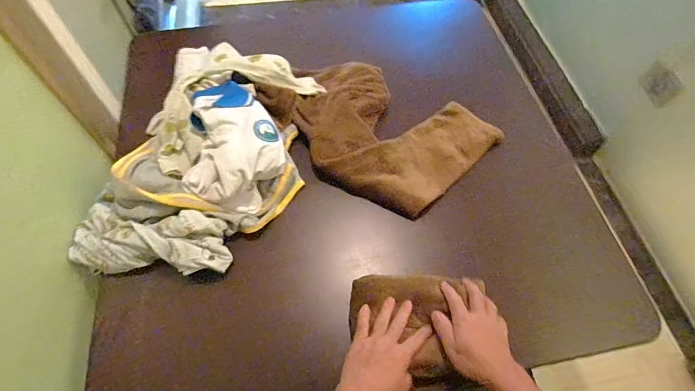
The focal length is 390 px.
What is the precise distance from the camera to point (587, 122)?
1378 millimetres

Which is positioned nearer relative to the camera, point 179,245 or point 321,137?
point 179,245

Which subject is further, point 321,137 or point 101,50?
point 101,50

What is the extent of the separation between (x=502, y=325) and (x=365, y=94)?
0.529 meters

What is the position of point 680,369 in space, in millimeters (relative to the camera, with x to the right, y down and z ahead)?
(895, 467, 1043)

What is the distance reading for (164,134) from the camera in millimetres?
793

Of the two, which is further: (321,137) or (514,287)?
(514,287)

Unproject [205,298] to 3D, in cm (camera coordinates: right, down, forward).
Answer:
(-28.9, 20.9, 78.9)

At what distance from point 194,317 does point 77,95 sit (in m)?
0.482

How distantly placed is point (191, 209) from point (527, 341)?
852 millimetres

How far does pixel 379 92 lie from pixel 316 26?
3.660 ft

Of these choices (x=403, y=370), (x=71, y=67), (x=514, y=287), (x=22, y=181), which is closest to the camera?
(x=403, y=370)

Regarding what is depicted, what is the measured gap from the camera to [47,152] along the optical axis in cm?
69.3

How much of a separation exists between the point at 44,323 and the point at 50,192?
8.92 inches

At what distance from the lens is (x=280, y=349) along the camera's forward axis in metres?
0.843

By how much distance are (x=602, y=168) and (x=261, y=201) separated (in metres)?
1.212

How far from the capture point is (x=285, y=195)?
0.770 meters

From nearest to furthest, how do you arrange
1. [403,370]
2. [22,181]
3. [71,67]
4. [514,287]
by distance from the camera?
1. [403,370]
2. [22,181]
3. [71,67]
4. [514,287]

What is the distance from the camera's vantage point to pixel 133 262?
2.234ft

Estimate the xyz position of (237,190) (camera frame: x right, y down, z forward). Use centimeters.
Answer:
(-19.4, -0.8, 68.4)

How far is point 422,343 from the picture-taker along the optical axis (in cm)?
60.3

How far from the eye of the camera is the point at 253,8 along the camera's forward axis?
5.956 feet

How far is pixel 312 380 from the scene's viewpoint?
866 millimetres
